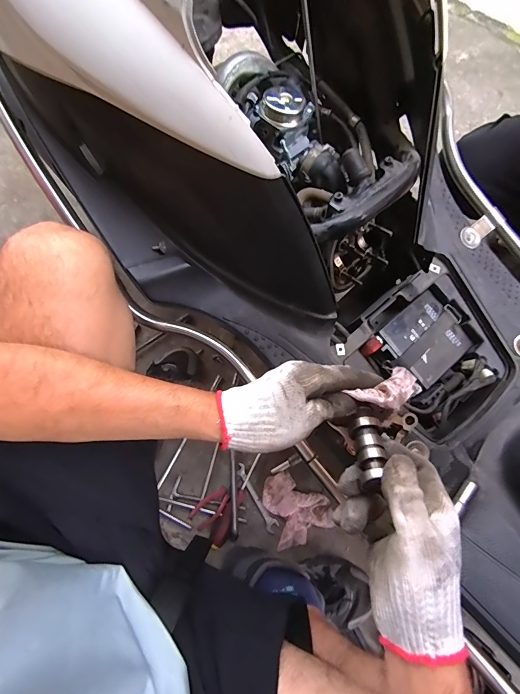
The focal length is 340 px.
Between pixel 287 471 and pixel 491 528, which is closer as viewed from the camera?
pixel 491 528

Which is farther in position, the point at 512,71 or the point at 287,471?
the point at 512,71

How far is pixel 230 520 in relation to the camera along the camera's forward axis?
2.204ft

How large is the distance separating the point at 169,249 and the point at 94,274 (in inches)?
4.43

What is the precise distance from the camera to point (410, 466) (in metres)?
0.266

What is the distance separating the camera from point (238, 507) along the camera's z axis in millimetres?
694

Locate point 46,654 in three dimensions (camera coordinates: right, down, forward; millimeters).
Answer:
(-140, 202, 225)

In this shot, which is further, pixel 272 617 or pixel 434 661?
pixel 272 617

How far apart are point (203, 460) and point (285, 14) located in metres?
0.806

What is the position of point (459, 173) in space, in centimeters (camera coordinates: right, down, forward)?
(31.9, -27.8, 54.9)

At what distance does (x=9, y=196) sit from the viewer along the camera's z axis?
1.030 m

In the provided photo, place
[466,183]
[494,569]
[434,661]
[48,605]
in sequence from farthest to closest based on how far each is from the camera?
1. [466,183]
2. [494,569]
3. [48,605]
4. [434,661]

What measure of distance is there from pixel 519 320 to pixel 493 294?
0.179 ft

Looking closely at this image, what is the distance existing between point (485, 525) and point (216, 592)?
34.6 centimetres

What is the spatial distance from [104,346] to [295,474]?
1.756 ft

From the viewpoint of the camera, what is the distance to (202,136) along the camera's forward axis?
0.965ft

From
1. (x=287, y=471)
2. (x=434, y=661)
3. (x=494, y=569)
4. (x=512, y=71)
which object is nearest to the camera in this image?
(x=434, y=661)

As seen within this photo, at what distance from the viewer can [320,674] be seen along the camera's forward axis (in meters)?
0.351

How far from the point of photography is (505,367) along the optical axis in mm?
510

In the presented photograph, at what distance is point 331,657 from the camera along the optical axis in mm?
418

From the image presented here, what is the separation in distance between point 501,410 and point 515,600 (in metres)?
0.229

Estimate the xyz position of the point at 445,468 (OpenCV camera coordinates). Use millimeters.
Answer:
(250, 163, 461)

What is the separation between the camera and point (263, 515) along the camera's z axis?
70.6 cm
